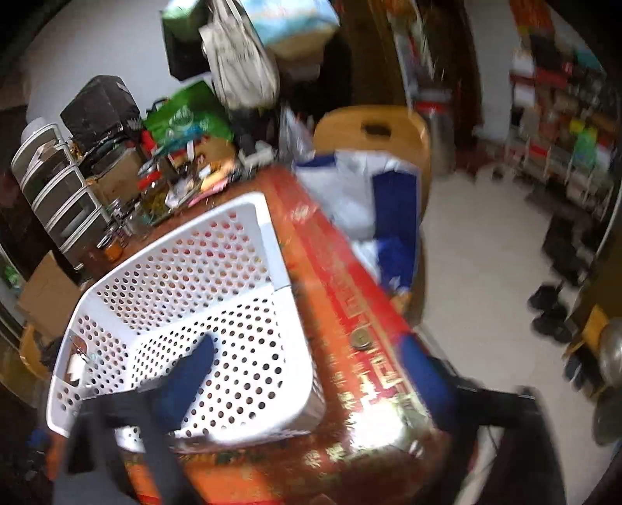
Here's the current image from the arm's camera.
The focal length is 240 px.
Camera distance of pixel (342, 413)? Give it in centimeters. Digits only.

18.3

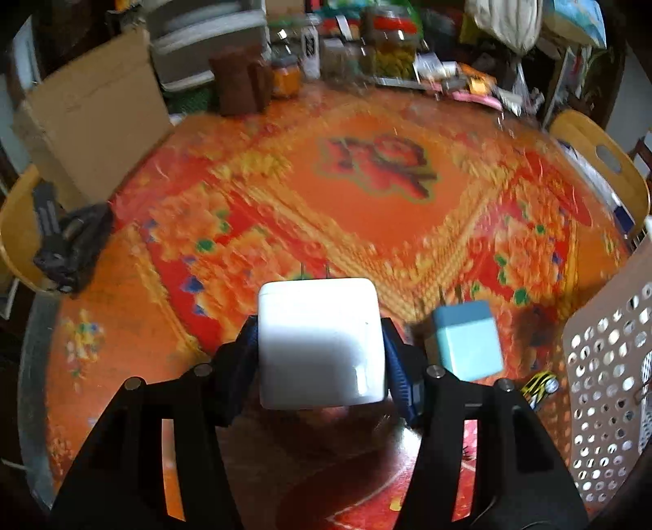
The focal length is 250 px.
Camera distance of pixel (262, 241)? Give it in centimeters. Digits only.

20.0

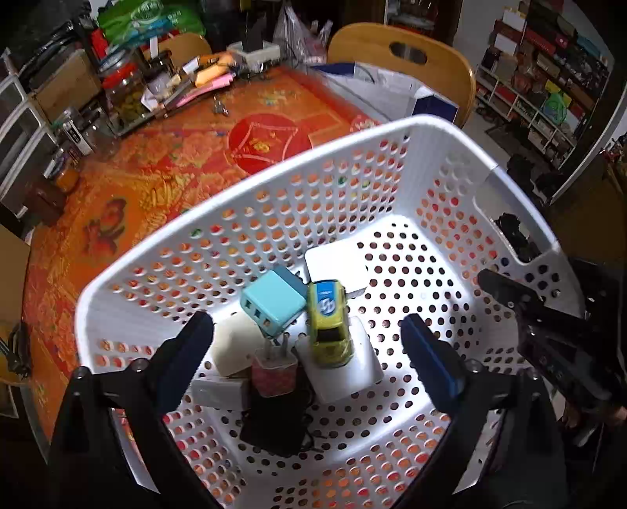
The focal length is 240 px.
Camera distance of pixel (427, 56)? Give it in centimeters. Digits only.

38.4

